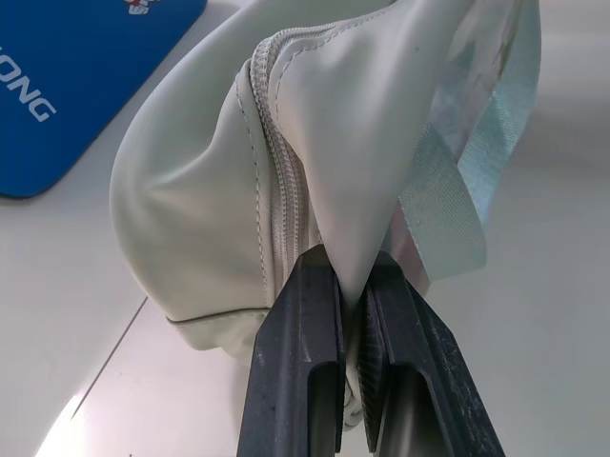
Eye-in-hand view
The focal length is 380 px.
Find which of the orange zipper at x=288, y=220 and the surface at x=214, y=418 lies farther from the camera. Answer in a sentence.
I can't see the orange zipper here.

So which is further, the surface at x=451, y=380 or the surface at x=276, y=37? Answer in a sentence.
I think the surface at x=276, y=37.

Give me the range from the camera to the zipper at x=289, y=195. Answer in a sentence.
It's roughly 97 millimetres from the lens.

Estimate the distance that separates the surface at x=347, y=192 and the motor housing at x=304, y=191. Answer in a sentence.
I'd need a view that shows the motor housing, and this one doesn't.

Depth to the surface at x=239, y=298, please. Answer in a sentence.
The surface at x=239, y=298 sits about 123 millimetres away.

